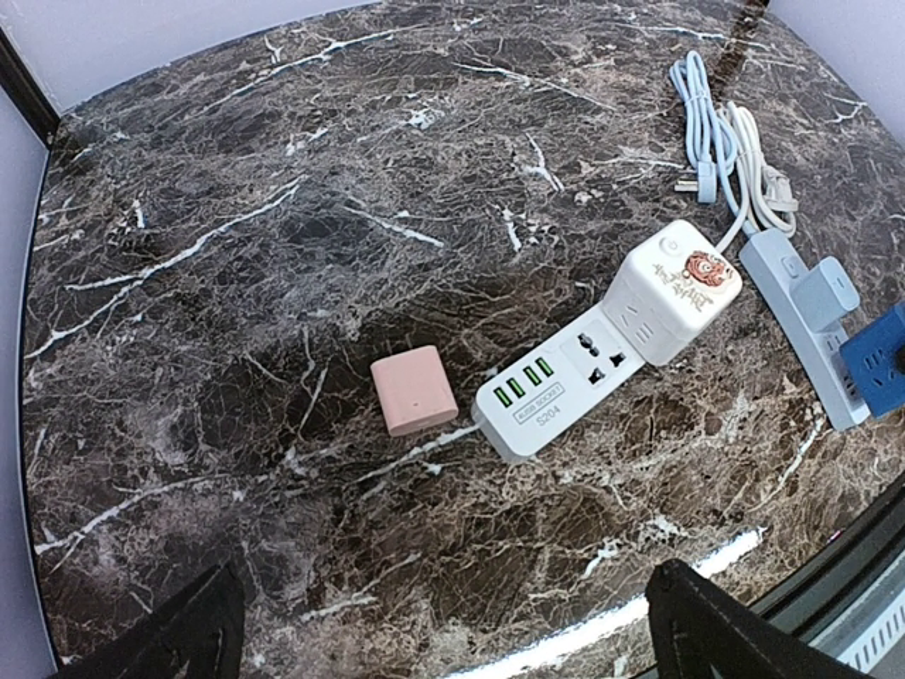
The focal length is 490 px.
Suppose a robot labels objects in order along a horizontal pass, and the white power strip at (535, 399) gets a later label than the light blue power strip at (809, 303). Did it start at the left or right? right
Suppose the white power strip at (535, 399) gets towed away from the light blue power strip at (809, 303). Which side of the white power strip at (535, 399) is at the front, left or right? left
